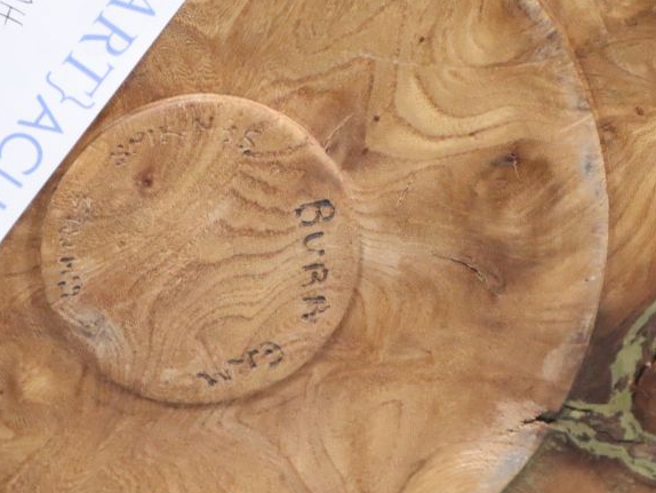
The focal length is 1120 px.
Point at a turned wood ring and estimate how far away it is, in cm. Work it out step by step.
Pixel: (201, 248)
Edges: (48, 296), (350, 203)
Span in pixels = √((350 - 48)² + (296 - 203)²) = 316 px
Actual span ≈ 5.5 cm
Depth = focal length · actual span / span in pixels = 1120 · 5.5 / 316 = 19.5 cm
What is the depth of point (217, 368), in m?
0.201
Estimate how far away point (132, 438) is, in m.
0.203
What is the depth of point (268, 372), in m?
0.202
